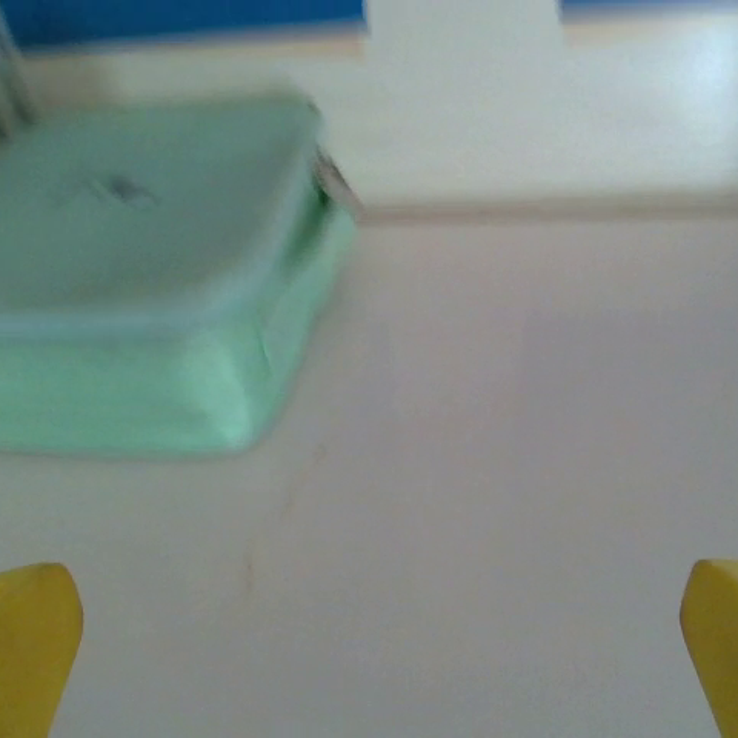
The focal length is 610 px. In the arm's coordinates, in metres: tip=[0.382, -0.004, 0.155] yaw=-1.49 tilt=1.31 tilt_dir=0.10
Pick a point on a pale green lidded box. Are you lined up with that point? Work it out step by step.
Pale green lidded box: at (106, 277)
Spot straight below the gripper: below the picture
Gap right in the picture ≈ -0.125 m
Gap up in the picture ≈ 0.185 m
Picture right, in the arm's axes = (cos(yaw), sin(yaw)) = (cos(-1.49), sin(-1.49)) = (0.081, -0.997)
Picture up, in the arm's axes = (-sin(yaw), cos(yaw)) = (0.997, 0.081)
Move = gap right × picture right + gap up × picture up = -0.125 × (0.081, -0.997) + 0.185 × (0.997, 0.081) = (0.174, 0.140) m
Goal = tip + move = (0.382, -0.004) + (0.174, 0.140) = (0.556, 0.136) m
Distance to move = √(0.174² + 0.140²) = 0.223 m
Lined up (within 0.02 m)? 0.223 ≥ 0.02, so no
